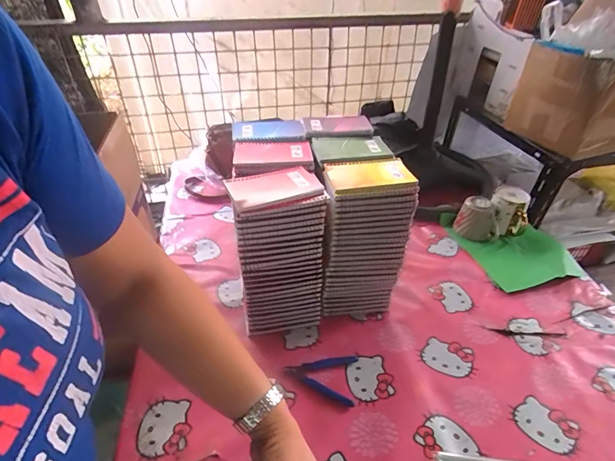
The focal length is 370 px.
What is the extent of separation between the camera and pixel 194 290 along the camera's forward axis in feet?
1.304

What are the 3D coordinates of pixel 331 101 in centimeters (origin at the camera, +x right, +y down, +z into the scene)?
(7.7, -42.0, 120.9)

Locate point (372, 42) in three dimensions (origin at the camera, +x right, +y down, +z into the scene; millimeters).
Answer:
(194, -561, 1113)

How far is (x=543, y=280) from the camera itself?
2.529 ft

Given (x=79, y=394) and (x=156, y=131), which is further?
(x=156, y=131)

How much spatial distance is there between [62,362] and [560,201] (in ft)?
4.085

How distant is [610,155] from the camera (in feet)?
2.889

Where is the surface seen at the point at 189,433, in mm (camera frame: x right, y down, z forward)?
(-170, 291, 534)

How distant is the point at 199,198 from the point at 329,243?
54.4 cm

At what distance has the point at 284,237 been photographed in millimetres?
566

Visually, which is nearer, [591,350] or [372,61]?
[591,350]

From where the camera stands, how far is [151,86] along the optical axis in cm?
104.4

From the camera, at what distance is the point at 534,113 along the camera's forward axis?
0.936m

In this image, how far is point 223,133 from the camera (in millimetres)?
1014

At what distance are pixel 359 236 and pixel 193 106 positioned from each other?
0.761 m

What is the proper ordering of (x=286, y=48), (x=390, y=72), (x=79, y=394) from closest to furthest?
1. (x=79, y=394)
2. (x=286, y=48)
3. (x=390, y=72)

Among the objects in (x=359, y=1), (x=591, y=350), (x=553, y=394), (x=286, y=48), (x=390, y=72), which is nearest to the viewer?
(x=553, y=394)

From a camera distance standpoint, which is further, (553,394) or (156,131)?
(156,131)

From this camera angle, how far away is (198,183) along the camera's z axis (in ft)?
3.450

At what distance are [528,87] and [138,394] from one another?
3.549ft

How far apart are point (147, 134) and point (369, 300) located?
834 millimetres

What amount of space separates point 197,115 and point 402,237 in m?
0.795

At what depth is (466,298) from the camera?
738 millimetres
